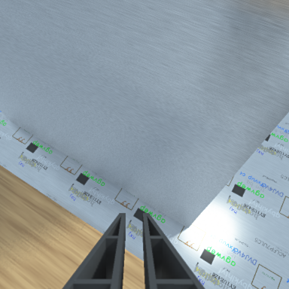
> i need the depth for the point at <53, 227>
26.4 cm from the camera.
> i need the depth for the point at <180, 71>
36.1 cm from the camera.
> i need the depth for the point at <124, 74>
44.1 cm from the camera.
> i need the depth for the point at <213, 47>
29.9 cm from the camera.
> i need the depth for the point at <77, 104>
66.7 cm from the camera.
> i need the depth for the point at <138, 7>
30.8 cm from the camera.
